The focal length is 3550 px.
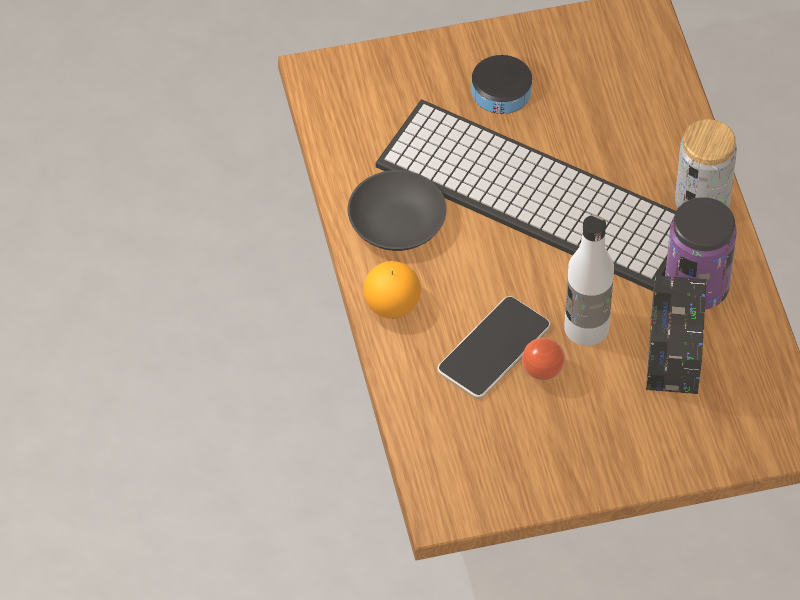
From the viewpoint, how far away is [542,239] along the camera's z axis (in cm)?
484.1

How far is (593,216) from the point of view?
4584 mm

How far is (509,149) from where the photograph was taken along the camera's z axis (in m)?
4.920

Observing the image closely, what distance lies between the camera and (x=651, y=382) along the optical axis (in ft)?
15.386

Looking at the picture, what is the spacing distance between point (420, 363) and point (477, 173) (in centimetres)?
31.7

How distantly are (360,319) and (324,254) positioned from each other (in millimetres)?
901

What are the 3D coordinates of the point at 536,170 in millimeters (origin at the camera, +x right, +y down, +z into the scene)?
(188, -179, 4899)

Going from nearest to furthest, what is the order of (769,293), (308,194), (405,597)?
(769,293)
(405,597)
(308,194)

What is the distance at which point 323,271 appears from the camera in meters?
5.645

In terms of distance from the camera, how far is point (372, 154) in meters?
4.936

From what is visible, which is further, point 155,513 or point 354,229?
point 155,513

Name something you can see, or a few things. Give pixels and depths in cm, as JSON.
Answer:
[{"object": "ball", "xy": [543, 359], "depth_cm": 467.2}, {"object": "bowl", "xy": [397, 210], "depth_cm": 487.4}]

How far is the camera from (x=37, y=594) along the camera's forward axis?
5297 mm

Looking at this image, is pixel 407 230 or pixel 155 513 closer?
pixel 407 230

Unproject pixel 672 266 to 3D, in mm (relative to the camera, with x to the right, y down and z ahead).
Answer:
(363, -45, 4732)

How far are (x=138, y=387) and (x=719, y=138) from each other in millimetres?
1172

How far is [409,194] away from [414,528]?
0.535m

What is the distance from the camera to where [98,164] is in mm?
5771
